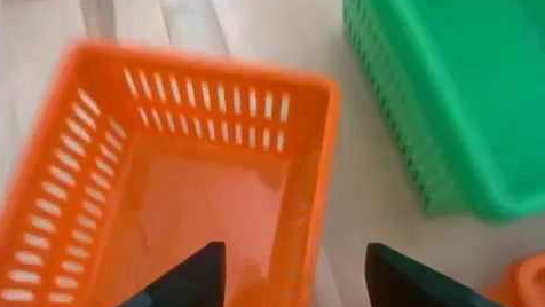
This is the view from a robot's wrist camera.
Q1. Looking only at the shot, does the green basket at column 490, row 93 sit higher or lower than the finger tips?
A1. higher

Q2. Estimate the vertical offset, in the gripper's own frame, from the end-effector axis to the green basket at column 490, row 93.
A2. 3.7 cm up

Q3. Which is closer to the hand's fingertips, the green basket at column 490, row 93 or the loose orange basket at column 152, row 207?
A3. the loose orange basket

